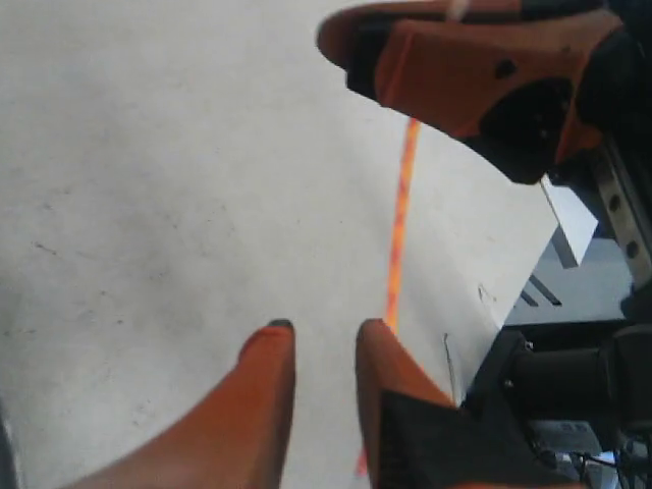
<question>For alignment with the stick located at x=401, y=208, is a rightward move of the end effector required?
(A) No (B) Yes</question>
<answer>B</answer>
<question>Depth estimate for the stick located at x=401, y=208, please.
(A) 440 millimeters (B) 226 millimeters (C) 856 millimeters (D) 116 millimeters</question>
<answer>A</answer>
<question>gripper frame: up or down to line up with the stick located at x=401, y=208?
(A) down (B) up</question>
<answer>A</answer>
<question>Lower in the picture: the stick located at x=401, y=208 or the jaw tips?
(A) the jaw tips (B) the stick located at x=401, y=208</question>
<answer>A</answer>
